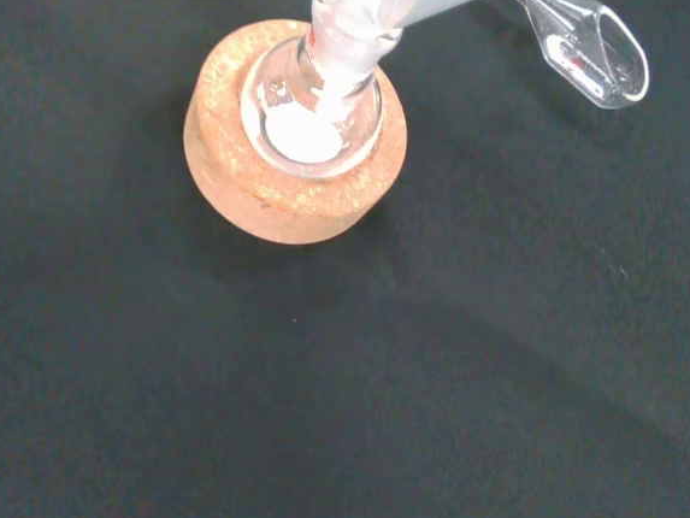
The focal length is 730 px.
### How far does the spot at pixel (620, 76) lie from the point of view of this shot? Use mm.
About 356 mm

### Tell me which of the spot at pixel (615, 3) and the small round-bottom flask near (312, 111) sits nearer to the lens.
The small round-bottom flask near (312, 111)

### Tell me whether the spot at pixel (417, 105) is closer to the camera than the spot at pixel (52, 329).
No

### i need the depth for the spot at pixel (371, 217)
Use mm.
About 292 mm

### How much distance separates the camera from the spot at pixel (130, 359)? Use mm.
About 242 mm

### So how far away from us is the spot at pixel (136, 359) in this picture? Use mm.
About 242 mm

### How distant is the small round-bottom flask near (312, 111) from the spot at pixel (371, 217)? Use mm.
About 63 mm

